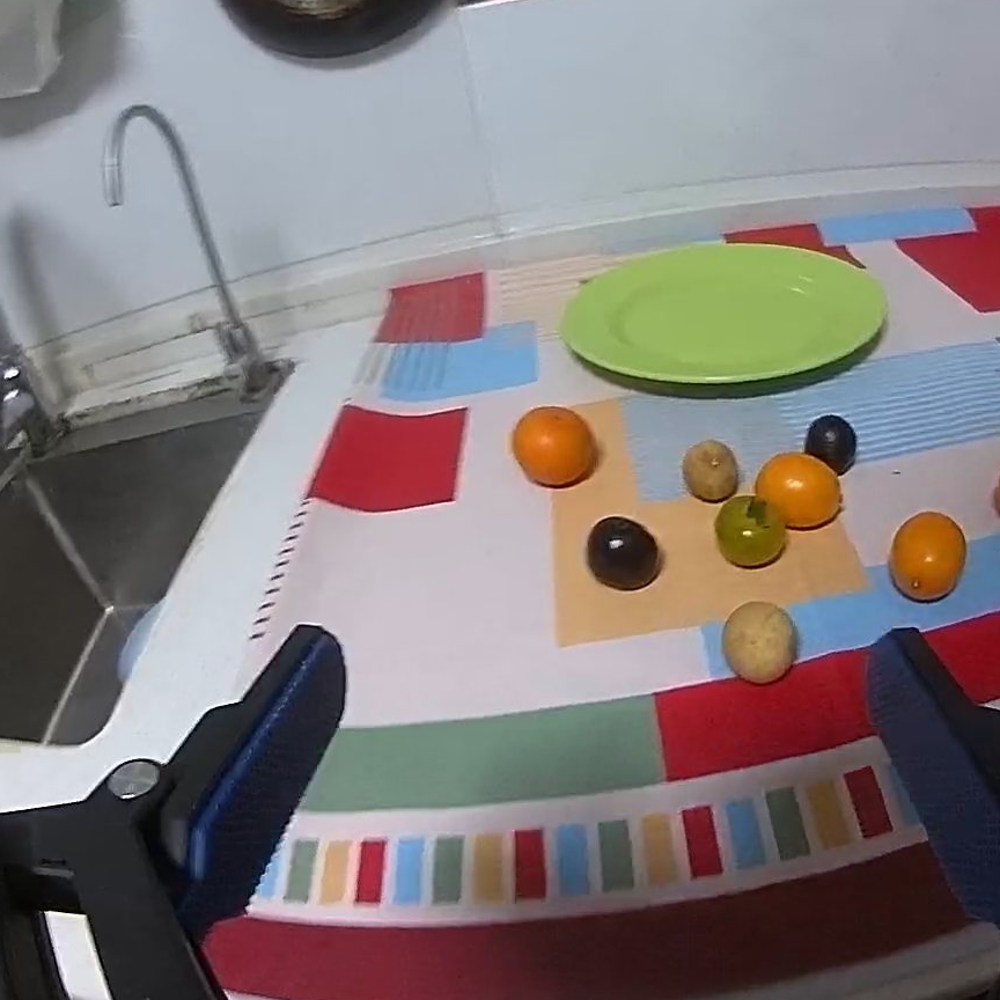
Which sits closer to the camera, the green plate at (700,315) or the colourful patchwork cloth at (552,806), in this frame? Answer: the colourful patchwork cloth
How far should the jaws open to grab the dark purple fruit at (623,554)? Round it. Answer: 3 centimeters
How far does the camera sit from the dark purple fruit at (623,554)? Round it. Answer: 28 centimeters
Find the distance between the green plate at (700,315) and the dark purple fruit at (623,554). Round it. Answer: 25 centimeters
